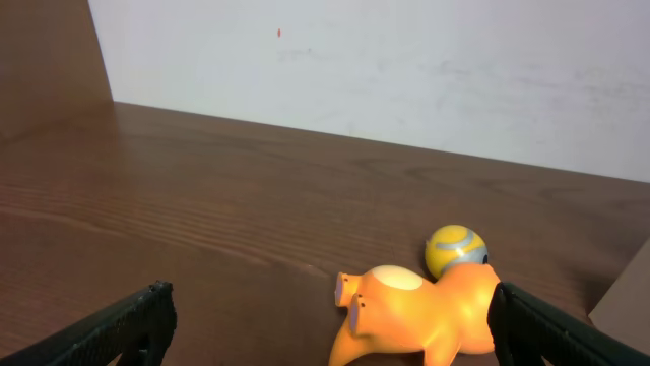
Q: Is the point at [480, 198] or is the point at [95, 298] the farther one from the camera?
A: point at [480, 198]
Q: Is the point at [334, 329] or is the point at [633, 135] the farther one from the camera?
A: point at [633, 135]
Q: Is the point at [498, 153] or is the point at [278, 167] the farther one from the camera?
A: point at [498, 153]
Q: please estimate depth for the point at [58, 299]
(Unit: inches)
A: 10.8
